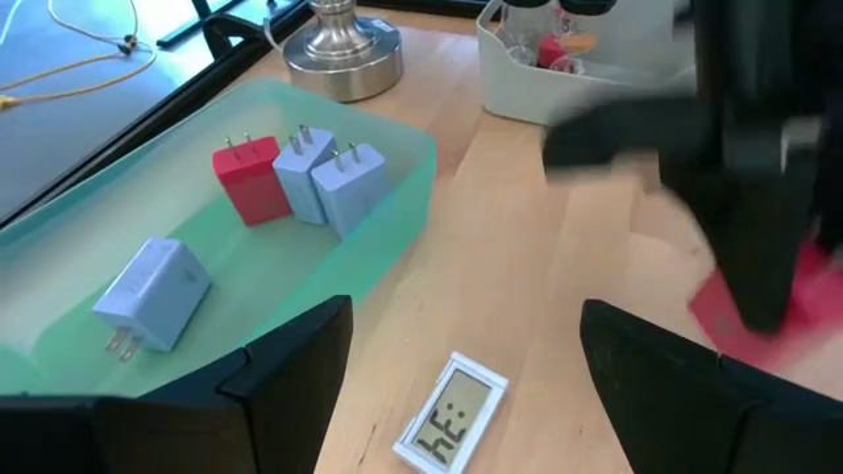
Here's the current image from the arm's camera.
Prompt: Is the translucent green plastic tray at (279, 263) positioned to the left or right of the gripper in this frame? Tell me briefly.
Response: The answer is left.

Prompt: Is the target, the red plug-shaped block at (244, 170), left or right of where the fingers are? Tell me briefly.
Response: Left!

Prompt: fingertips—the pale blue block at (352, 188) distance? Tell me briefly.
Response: 192 mm away.

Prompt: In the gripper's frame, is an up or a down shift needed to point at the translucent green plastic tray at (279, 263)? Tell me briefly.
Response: The gripper should go down.

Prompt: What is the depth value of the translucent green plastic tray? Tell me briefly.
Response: Looks like 310 mm.

